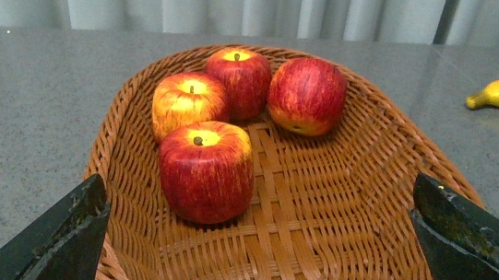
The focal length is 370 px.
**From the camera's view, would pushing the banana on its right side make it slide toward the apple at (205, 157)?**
Yes

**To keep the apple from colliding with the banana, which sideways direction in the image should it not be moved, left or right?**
Right

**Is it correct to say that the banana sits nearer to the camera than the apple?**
No

